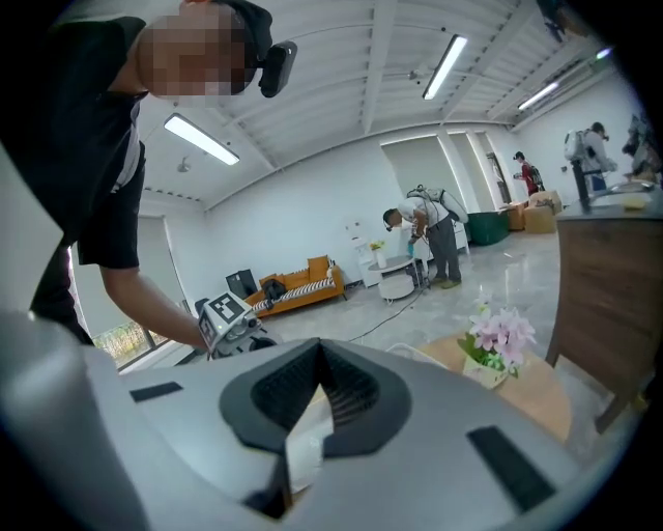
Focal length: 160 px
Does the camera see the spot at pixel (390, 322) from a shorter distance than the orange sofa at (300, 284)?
yes

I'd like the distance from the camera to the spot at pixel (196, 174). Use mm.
It's 2064 mm away.

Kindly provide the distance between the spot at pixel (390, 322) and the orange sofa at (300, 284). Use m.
It's about 1.82 m.

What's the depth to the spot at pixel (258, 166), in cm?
About 271 cm.

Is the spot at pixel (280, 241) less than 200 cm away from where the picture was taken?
no

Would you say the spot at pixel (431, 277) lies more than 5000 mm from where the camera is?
no

